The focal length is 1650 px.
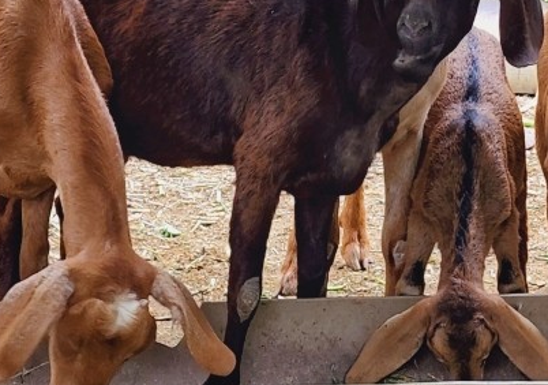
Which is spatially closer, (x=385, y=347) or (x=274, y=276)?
(x=385, y=347)

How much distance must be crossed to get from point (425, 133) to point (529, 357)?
93 centimetres

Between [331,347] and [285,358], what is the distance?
137 mm

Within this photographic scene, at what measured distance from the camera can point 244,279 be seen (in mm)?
4490

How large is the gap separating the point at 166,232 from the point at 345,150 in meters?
2.03

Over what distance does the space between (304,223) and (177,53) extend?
1.95 ft

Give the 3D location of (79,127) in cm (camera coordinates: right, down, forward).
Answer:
(-49, -17, 421)

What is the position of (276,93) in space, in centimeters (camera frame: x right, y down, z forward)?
(1, -27, 445)

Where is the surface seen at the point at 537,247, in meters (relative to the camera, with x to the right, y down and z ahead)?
(1.01, 0.21, 6.26)

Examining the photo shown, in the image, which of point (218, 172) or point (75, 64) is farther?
point (218, 172)

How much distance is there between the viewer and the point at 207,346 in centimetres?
408

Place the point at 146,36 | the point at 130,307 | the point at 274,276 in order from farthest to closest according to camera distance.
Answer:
the point at 274,276 > the point at 146,36 > the point at 130,307

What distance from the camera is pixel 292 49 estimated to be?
4.45 metres

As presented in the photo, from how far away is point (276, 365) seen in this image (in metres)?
4.77

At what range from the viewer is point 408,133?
4.88 metres

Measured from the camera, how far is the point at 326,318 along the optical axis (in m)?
4.74

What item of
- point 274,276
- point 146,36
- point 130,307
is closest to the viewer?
point 130,307

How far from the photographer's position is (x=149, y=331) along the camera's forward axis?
13.2ft

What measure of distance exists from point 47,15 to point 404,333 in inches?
50.7

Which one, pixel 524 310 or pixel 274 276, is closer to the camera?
pixel 524 310

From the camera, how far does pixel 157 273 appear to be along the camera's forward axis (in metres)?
4.04

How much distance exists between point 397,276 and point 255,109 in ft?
2.99

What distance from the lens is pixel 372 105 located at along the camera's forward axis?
4358 mm
